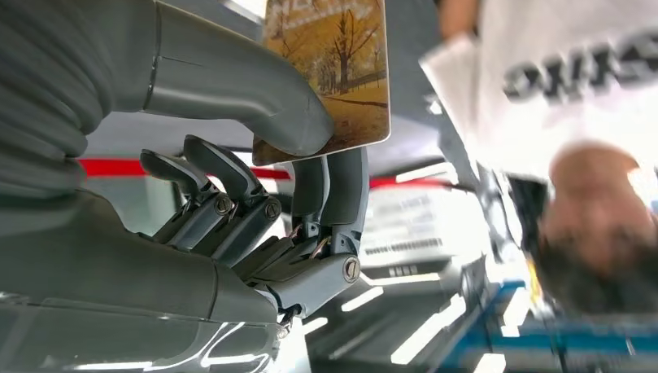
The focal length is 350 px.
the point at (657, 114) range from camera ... 61 centimetres
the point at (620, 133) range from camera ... 65 centimetres
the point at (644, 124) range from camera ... 63 centimetres
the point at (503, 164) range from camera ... 81 centimetres
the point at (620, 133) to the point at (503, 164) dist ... 22 centimetres
